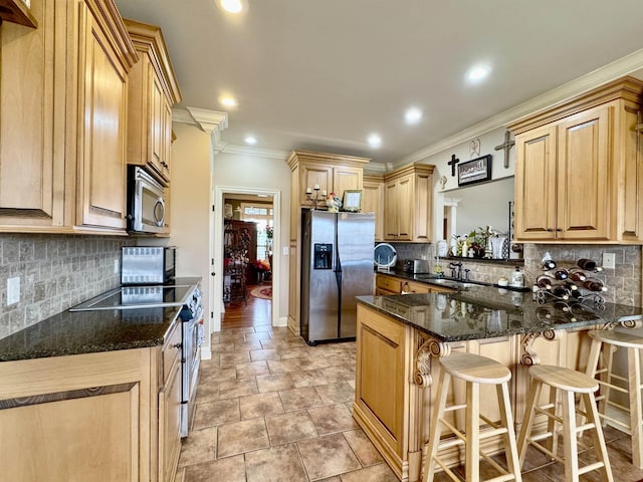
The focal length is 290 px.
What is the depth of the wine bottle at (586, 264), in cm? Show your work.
Edges: (576, 262), (597, 266)
Real span ≈ 16.4 cm
Span in pixels = √((597 − 576)² + (266 − 262)²) = 21 px
Depth = focal length × real span / span in pixels = 290 × 16.4 / 21 = 226.5 cm
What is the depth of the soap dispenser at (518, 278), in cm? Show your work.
Edges: (517, 266), (517, 288)
Real span ≈ 21.6 cm
Span in pixels = 288 − 266 = 22 px
Depth = focal length × real span / span in pixels = 290 × 21.6 / 22 = 284.7 cm
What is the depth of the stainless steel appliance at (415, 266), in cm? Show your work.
Edges: (402, 266), (429, 266)
Real span ≈ 37.9 cm
Span in pixels = 429 − 402 = 27 px
Depth = focal length × real span / span in pixels = 290 × 37.9 / 27 = 407.1 cm
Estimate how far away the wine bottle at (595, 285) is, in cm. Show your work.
Edges: (582, 285), (605, 287)
Real span ≈ 16.4 cm
Span in pixels = √((605 − 582)² + (287 − 285)²) = 23 px
Depth = focal length × real span / span in pixels = 290 × 16.4 / 23 = 206.8 cm
